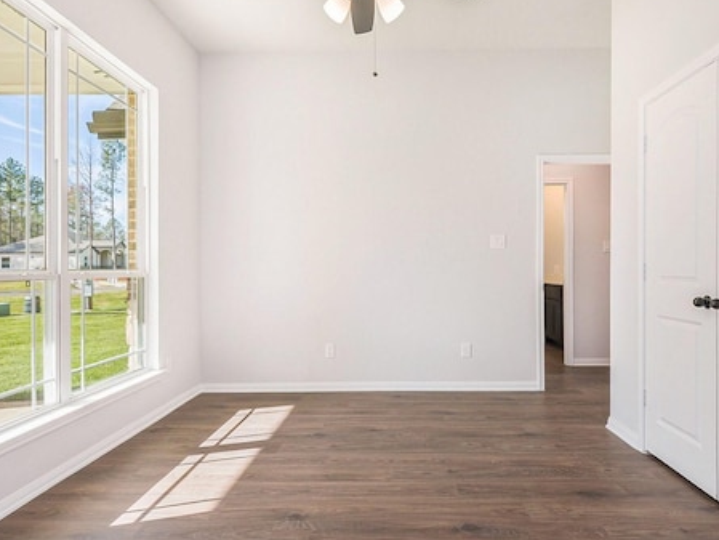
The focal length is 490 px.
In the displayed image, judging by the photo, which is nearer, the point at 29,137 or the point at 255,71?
the point at 29,137

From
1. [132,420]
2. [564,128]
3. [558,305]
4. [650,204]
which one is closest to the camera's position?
[650,204]

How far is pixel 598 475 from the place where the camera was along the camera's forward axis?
98.9 inches

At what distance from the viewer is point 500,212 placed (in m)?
4.30

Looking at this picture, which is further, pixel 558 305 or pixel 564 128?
pixel 558 305

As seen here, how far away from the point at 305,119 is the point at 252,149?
1.78 ft

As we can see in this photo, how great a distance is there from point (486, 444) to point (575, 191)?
3602 millimetres

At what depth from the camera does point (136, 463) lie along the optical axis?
279 cm

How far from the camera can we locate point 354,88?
14.2 feet

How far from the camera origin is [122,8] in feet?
10.4

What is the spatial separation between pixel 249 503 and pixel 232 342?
229 centimetres

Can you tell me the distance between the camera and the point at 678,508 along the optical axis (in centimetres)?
215

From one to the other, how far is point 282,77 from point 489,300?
269 cm

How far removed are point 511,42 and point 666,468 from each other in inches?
134

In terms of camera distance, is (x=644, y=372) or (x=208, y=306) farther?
(x=208, y=306)

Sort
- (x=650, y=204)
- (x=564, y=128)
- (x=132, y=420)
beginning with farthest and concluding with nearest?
(x=564, y=128), (x=132, y=420), (x=650, y=204)

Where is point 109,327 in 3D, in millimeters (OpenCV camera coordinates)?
(-1632, 377, 3271)

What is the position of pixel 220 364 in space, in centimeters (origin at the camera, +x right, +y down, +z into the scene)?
(-125, 85, 445)

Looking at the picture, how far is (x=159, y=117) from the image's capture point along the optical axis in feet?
12.1

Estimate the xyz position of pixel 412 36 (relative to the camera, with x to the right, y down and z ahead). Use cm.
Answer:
(44, -192, 401)

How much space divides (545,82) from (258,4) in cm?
249

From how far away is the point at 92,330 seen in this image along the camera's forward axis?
3.10 metres

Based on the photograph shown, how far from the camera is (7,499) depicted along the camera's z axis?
2.23 meters
